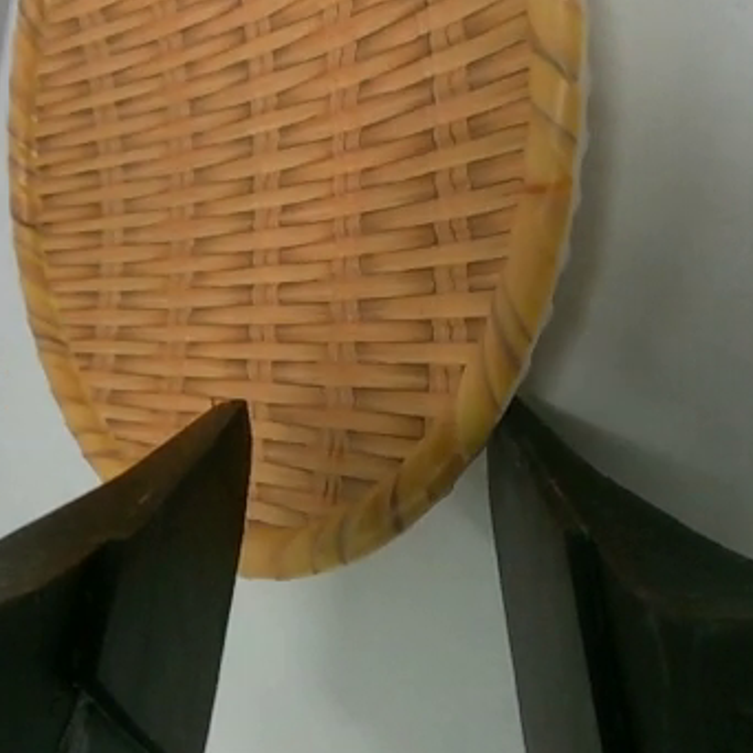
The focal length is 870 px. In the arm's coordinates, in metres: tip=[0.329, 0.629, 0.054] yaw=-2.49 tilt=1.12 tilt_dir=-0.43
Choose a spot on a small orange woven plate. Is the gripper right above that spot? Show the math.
Small orange woven plate: pixel (287, 146)
Spot straight below the gripper: (375, 417)
Gap right in the image: about -0.023 m
Gap up in the image: about 0.050 m
Image right, in the arm's axes = (cos(yaw), sin(yaw)) = (cos(-2.49), sin(-2.49)) = (-0.795, -0.606)
Image up, in the arm's axes = (-sin(yaw), cos(yaw)) = (0.606, -0.795)
Move = gap right * image right + gap up * image up = -0.023 * (-0.795, -0.606) + 0.050 * (0.606, -0.795) = (0.049, -0.026) m
New position = tip + move = (0.329, 0.629) + (0.049, -0.026) = (0.378, 0.603) m
Distance to move = sqrt(0.049^2 + (-0.026)^2) = 0.055 m
Lined up (within 0.02 m)? 0.055 >= 0.02, so no
